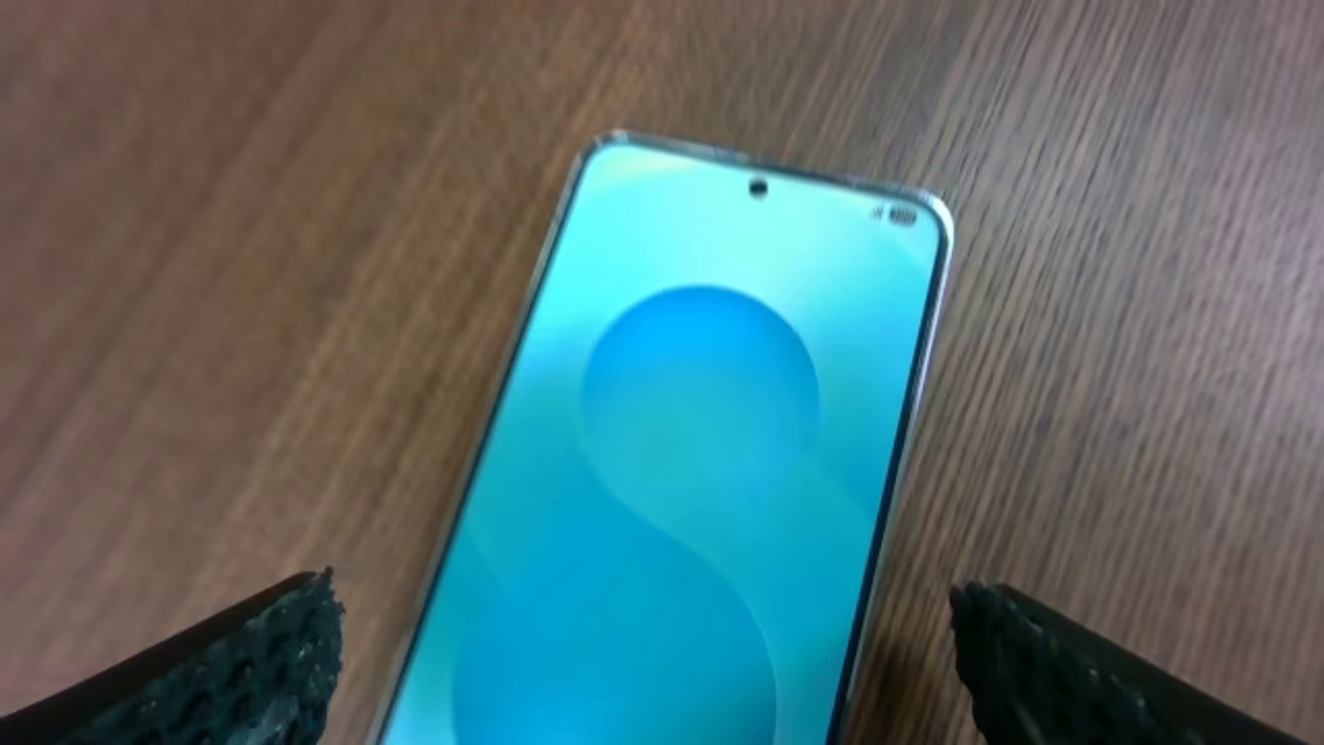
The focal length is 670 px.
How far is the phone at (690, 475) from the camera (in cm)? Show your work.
Actual size ≈ 6.8 cm
Endpoints: (487, 428), (887, 522)
Size in the image = sqrt((887 - 487)^2 + (522 - 428)^2) = 411 px
Depth = focal length * actual size / size in the image = 670 * 6.8 / 411 = 11.1 cm
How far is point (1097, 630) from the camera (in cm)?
10.7
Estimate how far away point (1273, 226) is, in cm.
11.9
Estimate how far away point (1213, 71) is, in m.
0.13
